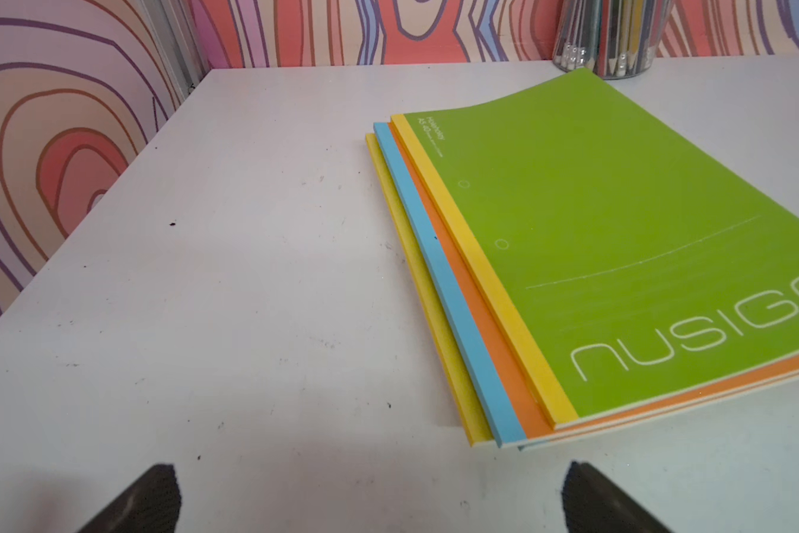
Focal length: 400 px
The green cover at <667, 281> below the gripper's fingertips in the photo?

no

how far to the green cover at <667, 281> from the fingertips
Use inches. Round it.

6

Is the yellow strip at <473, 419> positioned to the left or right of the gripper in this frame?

right

